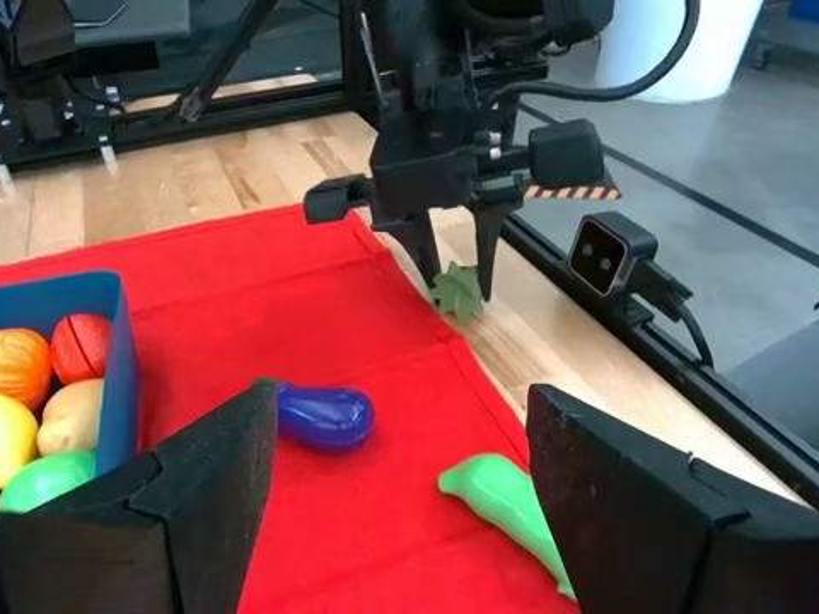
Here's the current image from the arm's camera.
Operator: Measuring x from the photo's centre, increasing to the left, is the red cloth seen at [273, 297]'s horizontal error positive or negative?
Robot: positive
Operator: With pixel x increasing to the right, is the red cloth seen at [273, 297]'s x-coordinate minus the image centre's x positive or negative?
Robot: negative
